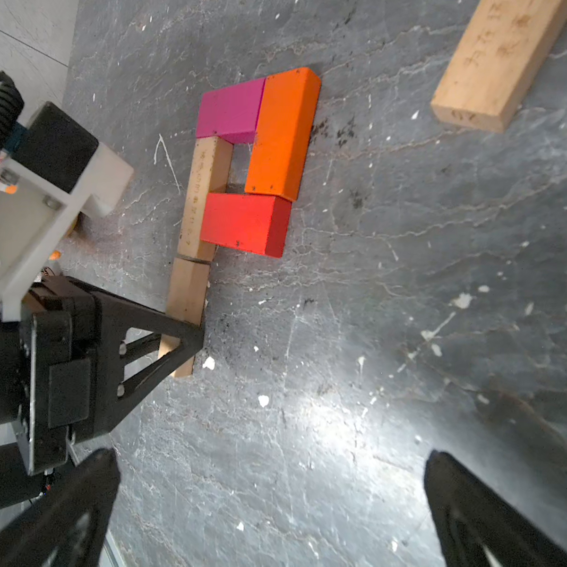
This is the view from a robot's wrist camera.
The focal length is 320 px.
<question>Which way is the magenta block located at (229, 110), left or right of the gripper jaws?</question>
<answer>Left, that's it.</answer>
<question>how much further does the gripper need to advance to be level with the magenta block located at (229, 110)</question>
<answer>The magenta block located at (229, 110) is 16.2 centimeters ahead.</answer>
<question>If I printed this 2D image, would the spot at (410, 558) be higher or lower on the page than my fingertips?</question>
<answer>The spot at (410, 558) is lower in the 2D image.</answer>
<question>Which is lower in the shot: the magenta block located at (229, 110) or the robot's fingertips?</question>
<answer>In the shot, the robot's fingertips appear lower than the magenta block located at (229, 110).</answer>
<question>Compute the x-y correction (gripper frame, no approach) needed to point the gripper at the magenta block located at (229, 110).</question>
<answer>To center the magenta block located at (229, 110) on the tool axis, the gripper moves 3.1 centimeters to the left and 9.0 centimeters up.</answer>
